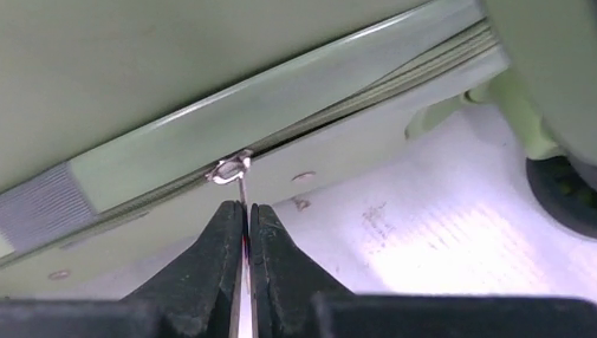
Comparing the spot at x=372, y=76 with the spot at x=357, y=227, the object at greater depth is the spot at x=357, y=227.
In camera coordinates, the spot at x=311, y=84 has a depth of 118 mm.
The depth of the spot at x=449, y=265 minus the depth of the spot at x=38, y=307 comes out to 190 mm.
The spot at x=372, y=76 lies at a distance from the spot at x=449, y=265 of about 126 mm.
distance from the spot at x=311, y=84 to the spot at x=357, y=227 is roughly 130 mm
The spot at x=187, y=38 sits 103 mm from the camera.
Between the spot at x=38, y=307 and the spot at x=43, y=65, the distance is 81 mm.
